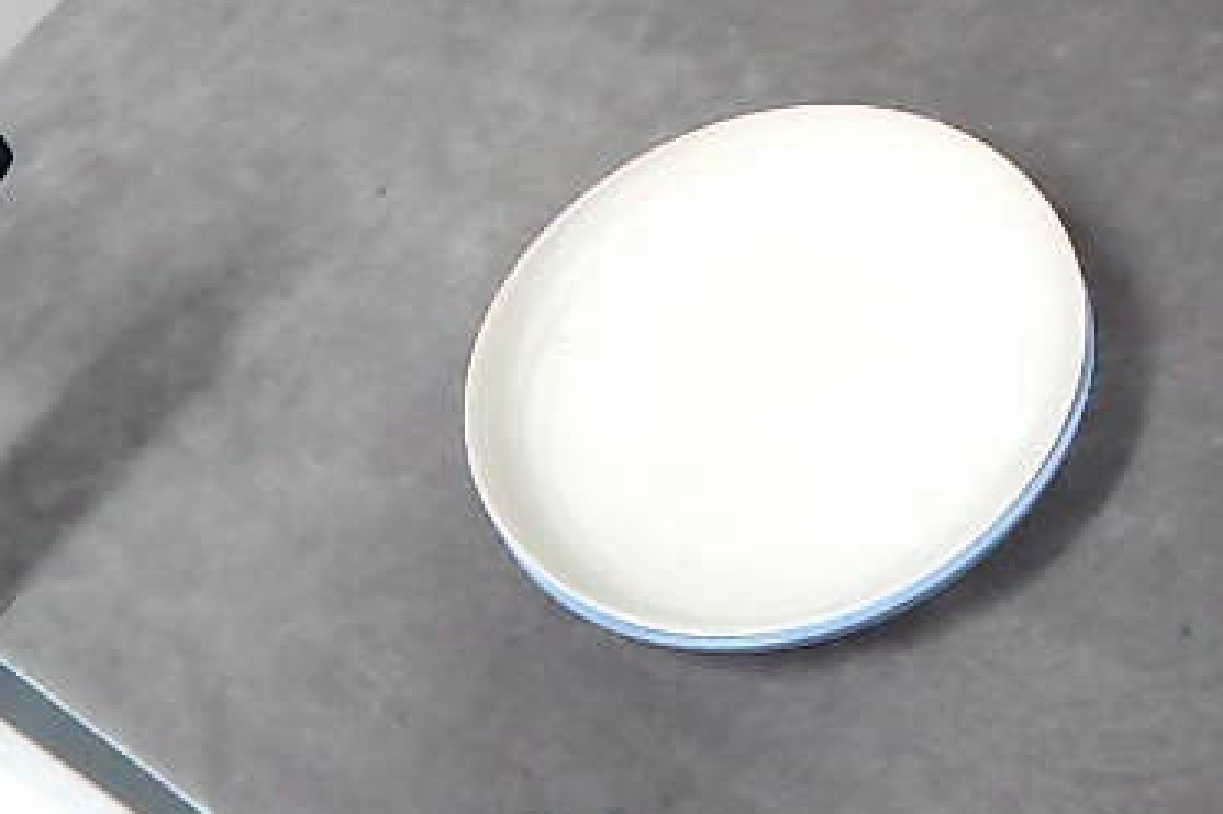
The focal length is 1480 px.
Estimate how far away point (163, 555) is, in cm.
56.7
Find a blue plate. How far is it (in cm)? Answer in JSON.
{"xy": [941, 581], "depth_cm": 41.1}
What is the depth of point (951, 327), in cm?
47.7
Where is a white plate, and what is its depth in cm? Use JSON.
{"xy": [786, 364], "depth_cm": 49.4}
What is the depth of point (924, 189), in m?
0.497
